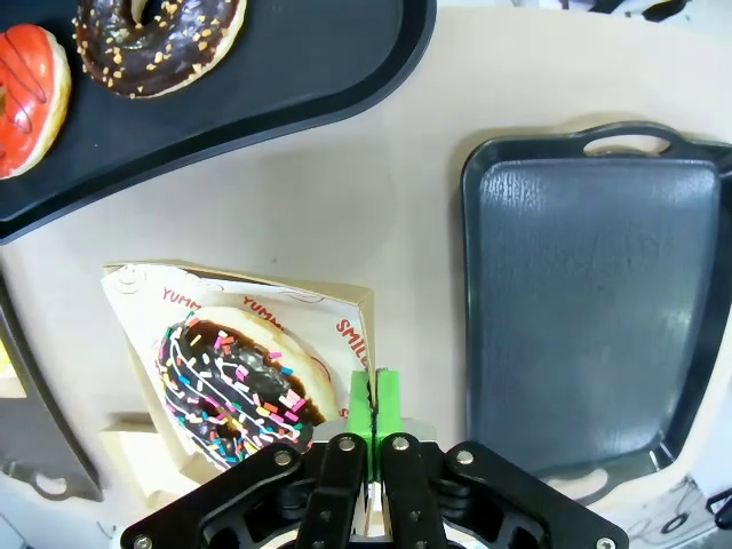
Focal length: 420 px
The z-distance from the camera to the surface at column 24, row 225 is 31 cm.
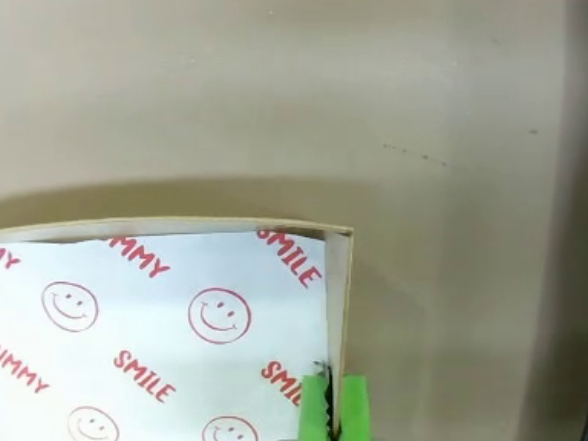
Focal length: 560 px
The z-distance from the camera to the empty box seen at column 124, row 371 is 15 cm.
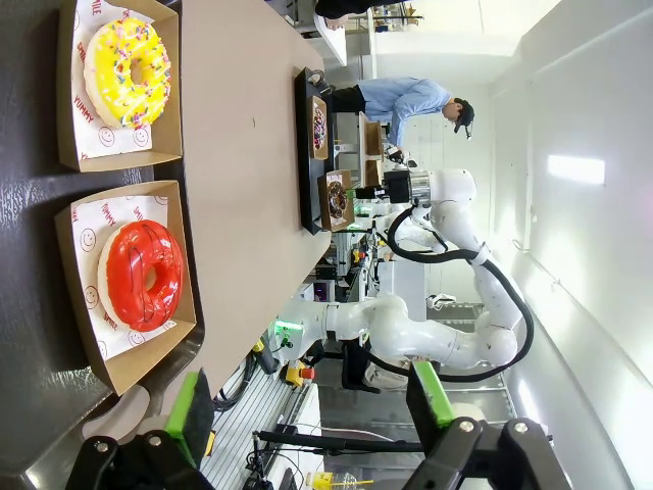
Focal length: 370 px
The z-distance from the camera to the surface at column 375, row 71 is 407 cm.
